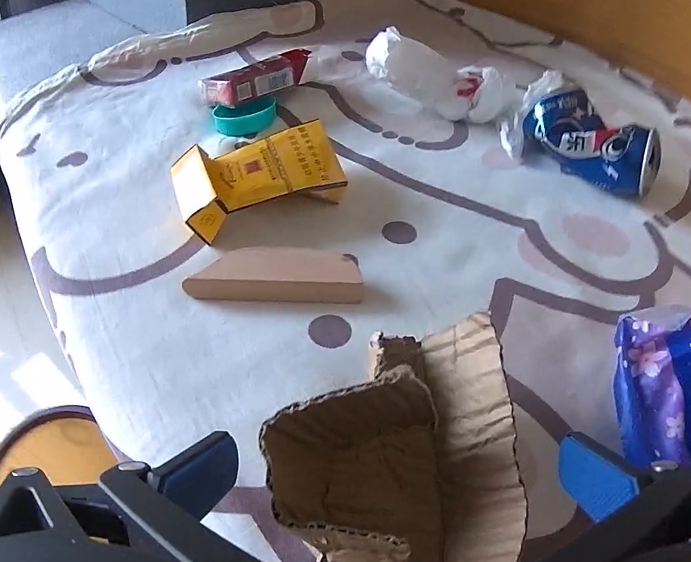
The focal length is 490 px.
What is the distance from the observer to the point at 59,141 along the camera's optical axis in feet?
1.157

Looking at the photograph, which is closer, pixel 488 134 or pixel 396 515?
pixel 396 515

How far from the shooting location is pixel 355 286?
238mm

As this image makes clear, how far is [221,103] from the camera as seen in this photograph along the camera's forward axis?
35.5 centimetres

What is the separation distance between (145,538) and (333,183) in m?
0.232

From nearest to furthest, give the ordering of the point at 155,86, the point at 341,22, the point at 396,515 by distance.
the point at 396,515
the point at 155,86
the point at 341,22

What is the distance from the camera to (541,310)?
245 millimetres

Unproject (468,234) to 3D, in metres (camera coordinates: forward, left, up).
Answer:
(0.283, -0.072, 0.028)

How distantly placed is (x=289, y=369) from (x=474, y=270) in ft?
0.383

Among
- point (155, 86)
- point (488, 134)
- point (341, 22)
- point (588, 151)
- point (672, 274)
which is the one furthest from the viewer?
point (341, 22)

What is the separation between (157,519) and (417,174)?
11.31 inches

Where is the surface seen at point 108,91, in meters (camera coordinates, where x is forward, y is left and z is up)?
(0.405, 0.229, 0.183)

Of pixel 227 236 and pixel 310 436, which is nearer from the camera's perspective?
pixel 310 436

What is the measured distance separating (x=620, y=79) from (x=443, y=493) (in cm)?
51.9

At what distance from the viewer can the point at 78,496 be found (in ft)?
0.277

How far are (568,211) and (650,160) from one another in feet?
0.255

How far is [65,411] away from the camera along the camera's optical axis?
0.501m

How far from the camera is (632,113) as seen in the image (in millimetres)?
418

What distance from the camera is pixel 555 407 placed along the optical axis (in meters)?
0.205

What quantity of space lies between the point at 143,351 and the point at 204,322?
3.4 cm

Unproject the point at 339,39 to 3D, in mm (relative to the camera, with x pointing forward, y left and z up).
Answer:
(501, 13, 271)

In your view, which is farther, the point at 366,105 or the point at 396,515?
the point at 366,105

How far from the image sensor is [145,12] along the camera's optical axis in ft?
1.840
